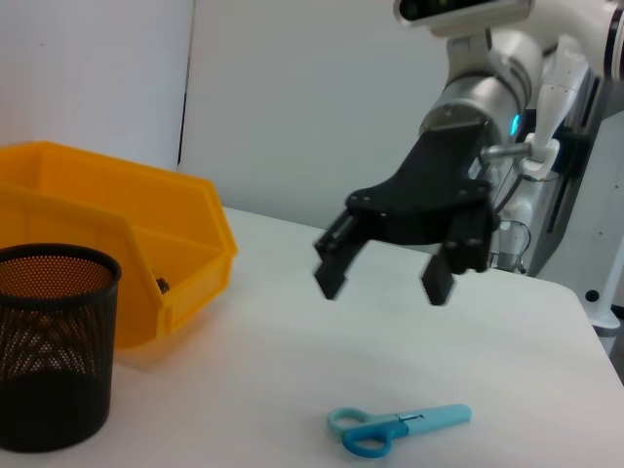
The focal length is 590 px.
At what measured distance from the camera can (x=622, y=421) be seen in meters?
0.504

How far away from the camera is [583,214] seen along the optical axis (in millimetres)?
1889

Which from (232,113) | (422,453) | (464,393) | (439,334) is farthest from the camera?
(232,113)

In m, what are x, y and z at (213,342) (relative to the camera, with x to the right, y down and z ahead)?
(-0.080, 0.092, 0.512)

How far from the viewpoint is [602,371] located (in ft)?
1.916

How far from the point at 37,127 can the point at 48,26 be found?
0.094 m

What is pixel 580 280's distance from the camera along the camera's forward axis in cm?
194.7

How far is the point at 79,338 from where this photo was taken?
34.9 cm

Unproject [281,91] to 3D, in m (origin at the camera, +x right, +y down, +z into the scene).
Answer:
(-0.035, -0.206, 0.843)

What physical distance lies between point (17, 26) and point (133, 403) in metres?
0.340

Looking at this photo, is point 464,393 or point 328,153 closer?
point 464,393

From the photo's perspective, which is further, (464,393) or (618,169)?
(618,169)

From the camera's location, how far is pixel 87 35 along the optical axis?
0.615 m

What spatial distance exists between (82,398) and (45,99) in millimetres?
334

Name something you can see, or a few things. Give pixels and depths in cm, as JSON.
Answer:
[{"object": "scissors", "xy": [395, 431], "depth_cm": 42.4}, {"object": "pen holder", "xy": [49, 352], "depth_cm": 34.3}]

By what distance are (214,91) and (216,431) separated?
1.885ft

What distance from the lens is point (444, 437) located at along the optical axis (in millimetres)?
441

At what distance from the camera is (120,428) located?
1.285ft
